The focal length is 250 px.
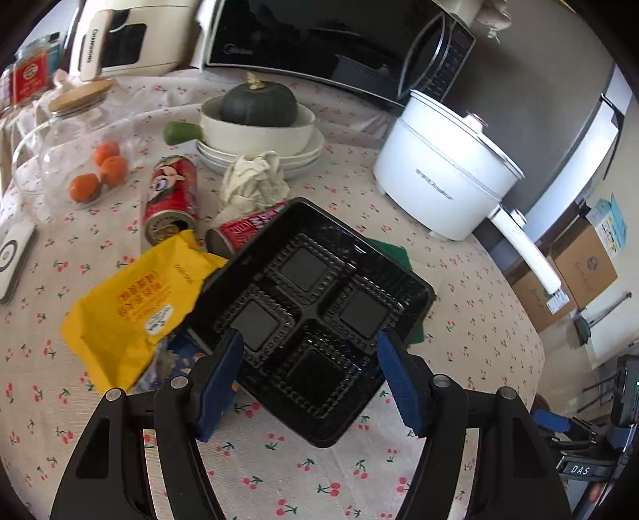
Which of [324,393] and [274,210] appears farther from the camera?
[274,210]

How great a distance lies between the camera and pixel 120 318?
0.110 meters

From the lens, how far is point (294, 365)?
132mm

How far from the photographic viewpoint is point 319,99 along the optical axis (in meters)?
0.354

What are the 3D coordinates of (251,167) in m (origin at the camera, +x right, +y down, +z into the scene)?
(-0.055, -0.092, 0.203)

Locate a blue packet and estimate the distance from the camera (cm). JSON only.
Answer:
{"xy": [176, 360], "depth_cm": 12.4}

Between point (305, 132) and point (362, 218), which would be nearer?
point (305, 132)

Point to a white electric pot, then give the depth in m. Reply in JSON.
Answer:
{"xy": [447, 180], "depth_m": 0.283}

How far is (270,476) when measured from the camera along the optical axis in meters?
0.118

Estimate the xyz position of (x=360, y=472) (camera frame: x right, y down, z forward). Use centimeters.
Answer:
(3.6, 15.0, 13.3)

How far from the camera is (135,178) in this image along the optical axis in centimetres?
22.5

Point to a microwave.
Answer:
[340, 40]

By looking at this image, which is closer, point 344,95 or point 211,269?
point 211,269

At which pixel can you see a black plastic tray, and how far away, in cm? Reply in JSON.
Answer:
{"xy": [312, 304], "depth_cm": 14.6}

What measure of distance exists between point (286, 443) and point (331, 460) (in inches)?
1.39

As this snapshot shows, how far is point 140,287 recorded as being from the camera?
0.127 m

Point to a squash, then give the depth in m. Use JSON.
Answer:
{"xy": [260, 124], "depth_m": 0.242}

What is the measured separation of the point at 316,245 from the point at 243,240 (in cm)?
5.1

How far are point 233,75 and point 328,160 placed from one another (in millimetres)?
216

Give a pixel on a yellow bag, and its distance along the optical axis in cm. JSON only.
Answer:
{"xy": [132, 304], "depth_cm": 11.9}

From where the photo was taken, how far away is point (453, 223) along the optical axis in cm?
32.4

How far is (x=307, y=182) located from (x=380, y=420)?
0.943 feet

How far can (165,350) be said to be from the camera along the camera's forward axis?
117mm
